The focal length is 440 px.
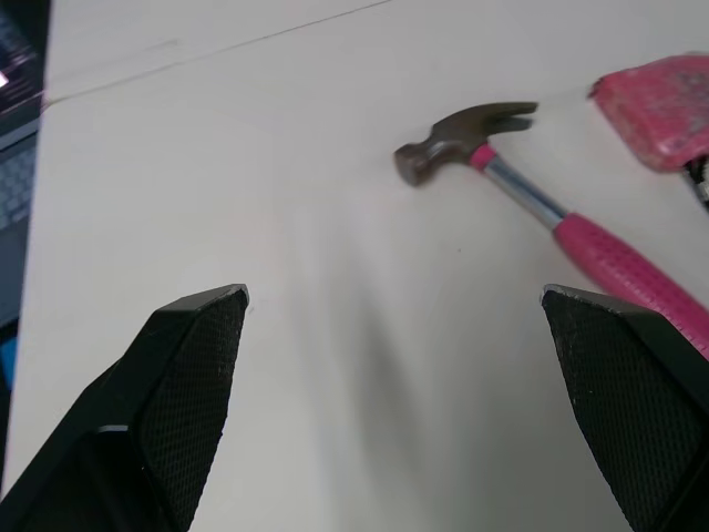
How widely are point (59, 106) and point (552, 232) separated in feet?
1.073

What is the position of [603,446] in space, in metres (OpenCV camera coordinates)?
(0.045, 0.033, 0.077)

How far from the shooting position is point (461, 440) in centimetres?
15.6

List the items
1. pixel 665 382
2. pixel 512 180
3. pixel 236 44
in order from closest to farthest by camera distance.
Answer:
pixel 665 382
pixel 512 180
pixel 236 44

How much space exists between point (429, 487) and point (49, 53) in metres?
0.405

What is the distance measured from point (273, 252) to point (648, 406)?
16.9cm

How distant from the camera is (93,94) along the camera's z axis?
298 millimetres

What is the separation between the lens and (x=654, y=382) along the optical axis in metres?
0.064

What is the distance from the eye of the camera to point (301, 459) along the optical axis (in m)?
0.161

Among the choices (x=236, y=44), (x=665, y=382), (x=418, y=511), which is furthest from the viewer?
(x=236, y=44)

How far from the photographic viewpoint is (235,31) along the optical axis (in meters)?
0.305

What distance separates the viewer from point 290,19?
301 mm

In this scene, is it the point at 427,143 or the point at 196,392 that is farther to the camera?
the point at 427,143

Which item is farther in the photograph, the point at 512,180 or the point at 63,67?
the point at 63,67

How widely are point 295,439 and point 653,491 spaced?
0.126 meters

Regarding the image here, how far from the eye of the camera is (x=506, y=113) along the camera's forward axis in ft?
0.701

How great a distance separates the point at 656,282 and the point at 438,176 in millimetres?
102

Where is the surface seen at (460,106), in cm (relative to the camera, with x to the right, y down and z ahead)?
(5.7, -8.5, 23.4)

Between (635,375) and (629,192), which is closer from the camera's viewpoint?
(635,375)

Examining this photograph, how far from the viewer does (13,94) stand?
535 millimetres

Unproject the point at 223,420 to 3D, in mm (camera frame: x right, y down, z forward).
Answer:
(-26, 32, 86)

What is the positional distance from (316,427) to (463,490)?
0.058 meters

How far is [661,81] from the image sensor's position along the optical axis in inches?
7.78
